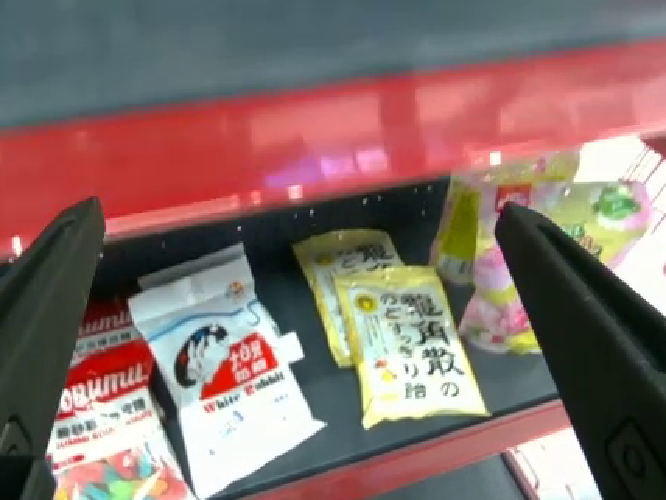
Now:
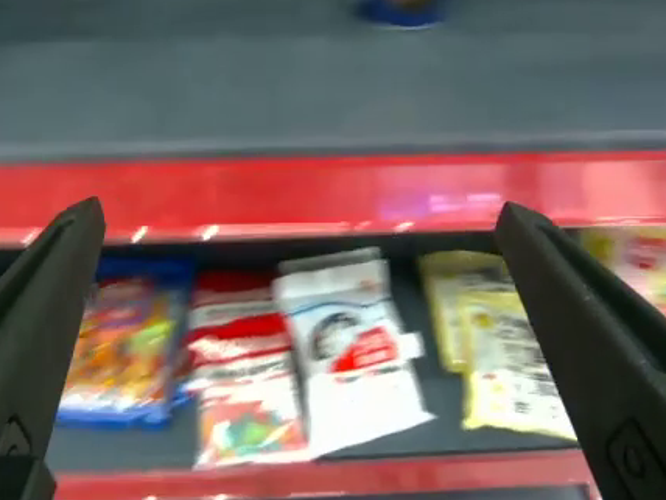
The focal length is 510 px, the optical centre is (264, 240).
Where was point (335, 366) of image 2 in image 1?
[208, 390]
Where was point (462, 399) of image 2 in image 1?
[360, 395]
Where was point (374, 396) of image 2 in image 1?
[256, 415]
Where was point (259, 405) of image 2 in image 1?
[124, 457]
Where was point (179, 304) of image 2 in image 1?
hidden
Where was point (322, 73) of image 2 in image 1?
[42, 22]
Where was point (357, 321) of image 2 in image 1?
[228, 332]
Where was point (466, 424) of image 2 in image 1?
[365, 423]
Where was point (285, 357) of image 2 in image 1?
[145, 393]
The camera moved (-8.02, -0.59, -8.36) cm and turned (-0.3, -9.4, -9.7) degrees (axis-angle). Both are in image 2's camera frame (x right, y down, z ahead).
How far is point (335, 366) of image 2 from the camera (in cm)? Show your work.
In image 1: (208, 390)
Lens distortion: small
Without the rotation = (208, 390) rotated by (0.3, 9.4, 9.7) degrees = (268, 381)
Shift in x = 268 - 335 = -67 px
Pixels from centre = 268 - 264 = 4 px
Depth = (focal length * move right - pixels from centre * move ahead) / shift = (510 * (-8.02) - 4 * (-8.36)) / (-67) = (-4090.2 - (-33.44)) / (-67) = -4056.76 / (-67) = 60.5 cm
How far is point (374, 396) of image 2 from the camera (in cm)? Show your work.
In image 1: (256, 415)
Lens distortion: small
Without the rotation = (256, 415) rotated by (0.3, 9.4, 9.7) degrees = (310, 416)
Shift in x = 310 - 374 = -64 px
Pixels from centre = 310 - 264 = 46 px
Depth = (focal length * move right - pixels from centre * move ahead) / shift = (510 * (-8.02) - 46 * (-8.36)) / (-64) = (-4090.2 - (-384.56)) / (-64) = -3705.64 / (-64) = 57.9 cm
